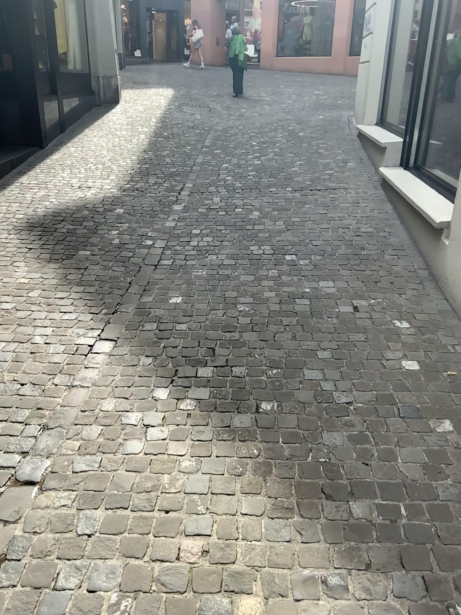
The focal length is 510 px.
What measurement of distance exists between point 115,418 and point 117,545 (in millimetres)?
720

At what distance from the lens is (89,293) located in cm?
366

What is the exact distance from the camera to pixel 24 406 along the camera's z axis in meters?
2.47

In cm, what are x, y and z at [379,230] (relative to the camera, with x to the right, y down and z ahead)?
(137, -64, 467)

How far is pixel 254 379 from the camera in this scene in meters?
2.69

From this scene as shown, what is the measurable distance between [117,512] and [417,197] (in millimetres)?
3555

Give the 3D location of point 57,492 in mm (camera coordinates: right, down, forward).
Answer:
(-662, 738, 1968)

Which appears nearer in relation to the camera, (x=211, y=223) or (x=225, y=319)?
(x=225, y=319)

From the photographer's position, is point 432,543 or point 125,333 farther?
point 125,333

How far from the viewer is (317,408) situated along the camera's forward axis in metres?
2.44

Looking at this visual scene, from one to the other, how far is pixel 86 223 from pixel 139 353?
2428 mm

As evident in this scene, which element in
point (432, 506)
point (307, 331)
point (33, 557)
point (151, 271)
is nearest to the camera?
point (33, 557)

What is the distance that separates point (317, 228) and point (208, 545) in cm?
348

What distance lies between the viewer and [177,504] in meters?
1.91

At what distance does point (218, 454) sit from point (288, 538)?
49 centimetres

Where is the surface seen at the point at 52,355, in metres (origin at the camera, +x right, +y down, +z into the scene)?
(-1.00, 0.31, 2.90)

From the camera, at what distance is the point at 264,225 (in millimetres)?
4836

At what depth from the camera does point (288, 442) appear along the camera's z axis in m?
2.22

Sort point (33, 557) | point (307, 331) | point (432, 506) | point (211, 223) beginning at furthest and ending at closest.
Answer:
point (211, 223) → point (307, 331) → point (432, 506) → point (33, 557)

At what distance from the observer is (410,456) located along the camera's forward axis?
212 centimetres

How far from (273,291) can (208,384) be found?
3.98ft

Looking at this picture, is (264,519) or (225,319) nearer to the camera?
(264,519)

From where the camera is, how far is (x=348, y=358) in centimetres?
286
